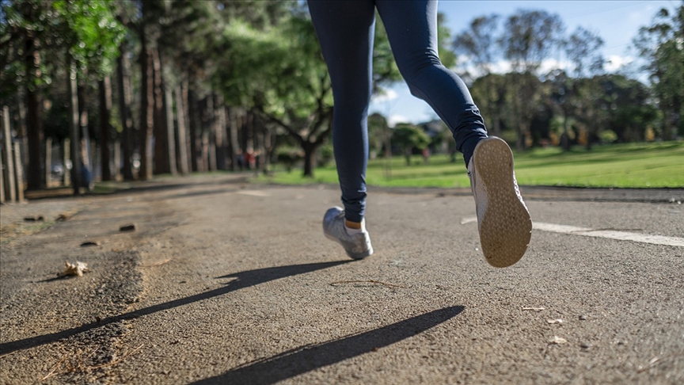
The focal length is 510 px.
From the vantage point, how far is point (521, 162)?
864 inches

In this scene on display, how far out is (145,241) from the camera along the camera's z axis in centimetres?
413

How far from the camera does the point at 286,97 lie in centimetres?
2517

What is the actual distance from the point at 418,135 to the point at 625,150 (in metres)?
47.8

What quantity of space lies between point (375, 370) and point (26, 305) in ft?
6.11

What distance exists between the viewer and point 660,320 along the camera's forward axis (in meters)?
1.34

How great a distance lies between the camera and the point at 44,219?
7.09 m

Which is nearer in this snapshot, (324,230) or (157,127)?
(324,230)

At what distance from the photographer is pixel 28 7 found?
1089 cm

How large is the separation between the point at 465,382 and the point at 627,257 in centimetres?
128

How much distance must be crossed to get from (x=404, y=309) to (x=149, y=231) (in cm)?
380

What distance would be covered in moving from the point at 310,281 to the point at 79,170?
52.9ft

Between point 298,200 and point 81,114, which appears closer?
point 298,200

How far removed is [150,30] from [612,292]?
95.0 ft

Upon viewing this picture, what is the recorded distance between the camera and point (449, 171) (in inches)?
866

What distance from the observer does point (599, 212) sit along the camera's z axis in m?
3.71

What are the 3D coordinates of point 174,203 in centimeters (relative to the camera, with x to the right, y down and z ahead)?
(-315, 20, 970)

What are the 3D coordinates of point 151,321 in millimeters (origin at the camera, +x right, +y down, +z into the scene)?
(-688, 465, 1860)

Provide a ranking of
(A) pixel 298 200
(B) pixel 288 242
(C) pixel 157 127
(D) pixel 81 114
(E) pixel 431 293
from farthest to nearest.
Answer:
(C) pixel 157 127 > (D) pixel 81 114 > (A) pixel 298 200 > (B) pixel 288 242 > (E) pixel 431 293

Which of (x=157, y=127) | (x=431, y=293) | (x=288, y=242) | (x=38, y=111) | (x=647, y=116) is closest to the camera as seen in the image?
(x=431, y=293)

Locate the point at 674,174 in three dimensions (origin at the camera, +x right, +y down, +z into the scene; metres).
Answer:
(3.02, -0.16, 4.66)

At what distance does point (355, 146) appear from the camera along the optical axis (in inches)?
100

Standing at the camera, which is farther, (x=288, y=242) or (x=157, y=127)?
(x=157, y=127)
